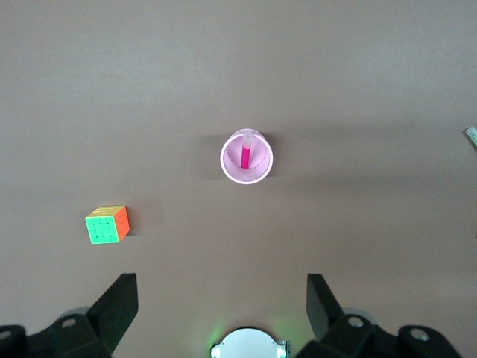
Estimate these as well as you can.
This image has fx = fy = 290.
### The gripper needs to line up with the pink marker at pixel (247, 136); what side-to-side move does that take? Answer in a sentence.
The arm's lateral step to align the jaws with the pink marker at pixel (247, 136) is 2.2 cm right.

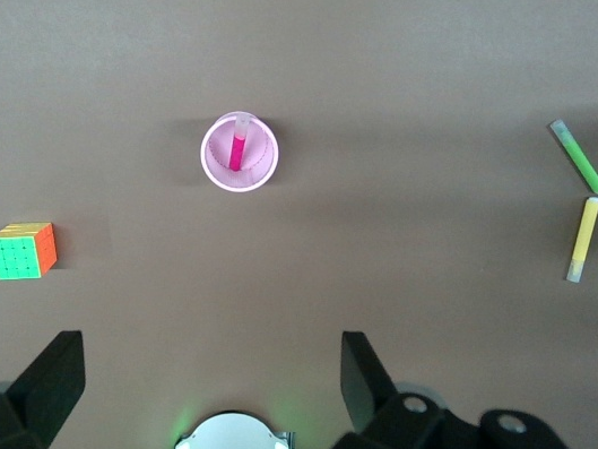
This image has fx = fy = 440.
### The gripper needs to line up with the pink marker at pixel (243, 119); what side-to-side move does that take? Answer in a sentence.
The arm's lateral step to align the jaws with the pink marker at pixel (243, 119) is 1.3 cm right.

